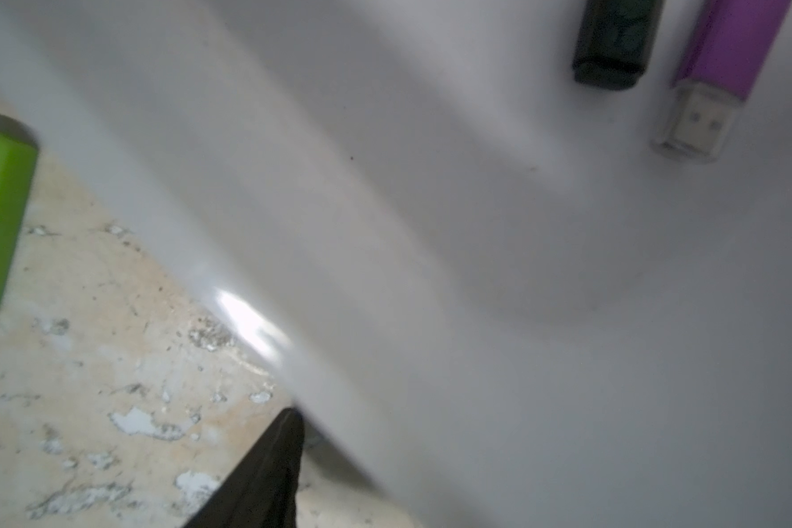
Input: I'm trying to aim at the purple drive — tell me the sideways and up/down shift.
A) 8cm to the right, 9cm down B) 8cm to the left, 9cm down C) 8cm to the right, 9cm up D) 8cm to the left, 9cm up
Output: C)
Input: how far do the fingers have to go forward to get to the purple drive
A) 4cm B) 1cm C) 2cm D) 8cm
Output: C)
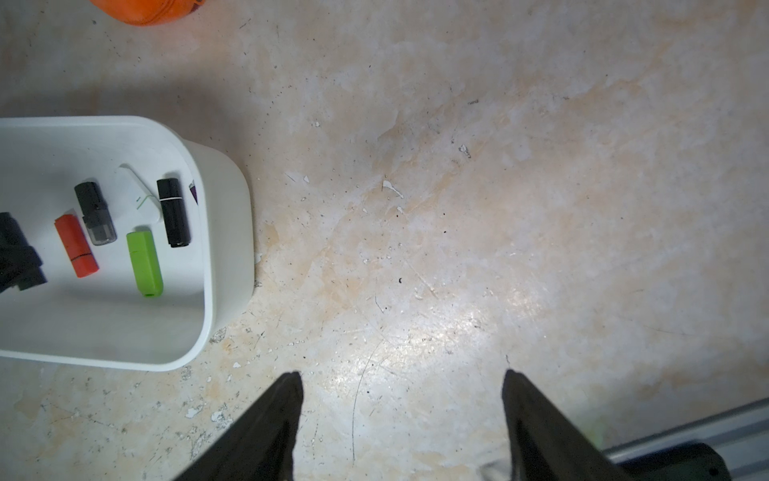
Input: how far do the fingers have to go forward to get to the red drive
A) 27cm B) 16cm
Output: B)
